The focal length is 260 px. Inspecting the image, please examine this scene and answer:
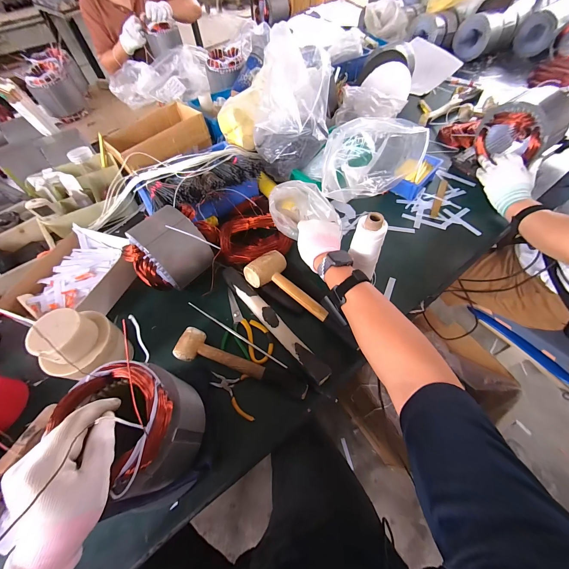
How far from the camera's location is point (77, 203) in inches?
27.45

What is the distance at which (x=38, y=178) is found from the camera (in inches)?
28.22

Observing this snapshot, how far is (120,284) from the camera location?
0.615 metres

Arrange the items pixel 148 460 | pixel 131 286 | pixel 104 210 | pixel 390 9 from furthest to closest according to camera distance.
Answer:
pixel 390 9 → pixel 104 210 → pixel 131 286 → pixel 148 460

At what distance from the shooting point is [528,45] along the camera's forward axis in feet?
4.163

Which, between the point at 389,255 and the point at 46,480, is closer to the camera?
the point at 46,480

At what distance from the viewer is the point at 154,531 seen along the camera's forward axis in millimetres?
384

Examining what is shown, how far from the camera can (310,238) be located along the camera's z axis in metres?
0.523

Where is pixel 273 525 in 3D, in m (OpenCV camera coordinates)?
(-0.021, 0.473, 0.511)

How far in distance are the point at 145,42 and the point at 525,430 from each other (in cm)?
255.1

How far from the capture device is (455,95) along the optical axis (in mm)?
1021

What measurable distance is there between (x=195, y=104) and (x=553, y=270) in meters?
1.208

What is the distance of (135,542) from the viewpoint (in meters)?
0.376

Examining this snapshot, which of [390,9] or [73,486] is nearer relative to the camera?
[73,486]

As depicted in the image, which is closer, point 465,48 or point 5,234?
point 5,234

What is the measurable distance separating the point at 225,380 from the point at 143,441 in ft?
0.668

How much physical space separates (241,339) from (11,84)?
0.874 m

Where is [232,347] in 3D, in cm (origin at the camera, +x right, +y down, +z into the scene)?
(-10.4, 12.6, 52.2)

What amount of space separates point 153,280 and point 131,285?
15.0 cm

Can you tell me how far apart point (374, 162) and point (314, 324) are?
45.5 centimetres

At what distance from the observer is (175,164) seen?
2.360 feet

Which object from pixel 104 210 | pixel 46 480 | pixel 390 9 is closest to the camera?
pixel 46 480

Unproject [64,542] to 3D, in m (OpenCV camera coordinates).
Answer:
(-0.200, 0.234, 0.237)
